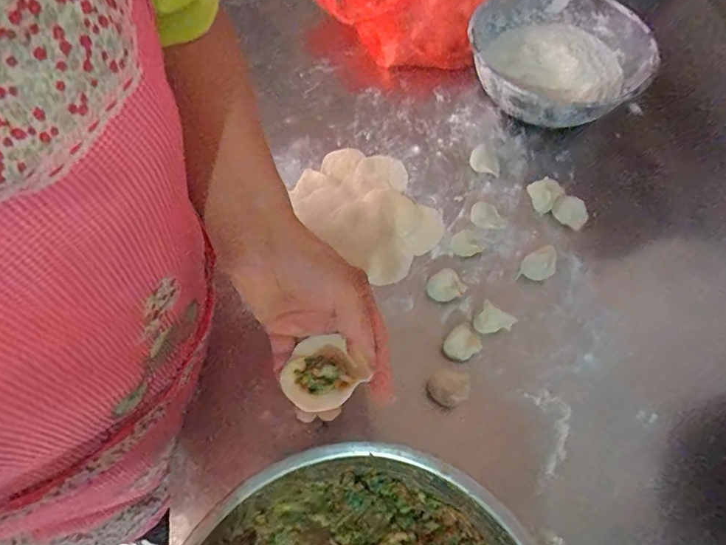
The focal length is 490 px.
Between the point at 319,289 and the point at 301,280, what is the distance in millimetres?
13

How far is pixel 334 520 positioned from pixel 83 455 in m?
0.194

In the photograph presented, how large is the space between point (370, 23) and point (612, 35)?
0.323 m

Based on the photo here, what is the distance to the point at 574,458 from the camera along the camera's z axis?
1.532 ft

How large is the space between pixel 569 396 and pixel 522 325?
0.080 meters

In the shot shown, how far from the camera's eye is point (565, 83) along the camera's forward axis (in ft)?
2.032

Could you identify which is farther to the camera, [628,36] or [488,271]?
[628,36]

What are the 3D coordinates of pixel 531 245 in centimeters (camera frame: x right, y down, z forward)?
(19.3, -3.1, 55.3)

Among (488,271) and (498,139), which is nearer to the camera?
(488,271)

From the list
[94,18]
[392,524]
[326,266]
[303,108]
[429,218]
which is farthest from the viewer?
[303,108]

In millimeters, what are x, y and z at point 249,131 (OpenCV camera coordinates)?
(-79, -98, 335)

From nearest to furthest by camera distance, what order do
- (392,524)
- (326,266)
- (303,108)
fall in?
(326,266) → (392,524) → (303,108)

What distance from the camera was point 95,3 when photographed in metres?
0.187

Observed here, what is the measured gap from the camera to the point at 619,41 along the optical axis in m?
0.620

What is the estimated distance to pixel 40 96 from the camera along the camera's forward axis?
0.179m

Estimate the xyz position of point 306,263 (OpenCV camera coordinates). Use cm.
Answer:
(-3.7, -0.6, 31.8)

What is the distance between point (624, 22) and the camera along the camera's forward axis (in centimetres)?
59.5

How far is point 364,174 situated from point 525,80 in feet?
0.848

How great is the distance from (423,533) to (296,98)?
0.516 m

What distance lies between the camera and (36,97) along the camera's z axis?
0.584 feet

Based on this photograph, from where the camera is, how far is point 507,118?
2.038 feet

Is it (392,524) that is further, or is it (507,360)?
(507,360)

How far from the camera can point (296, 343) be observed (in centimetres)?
36.1
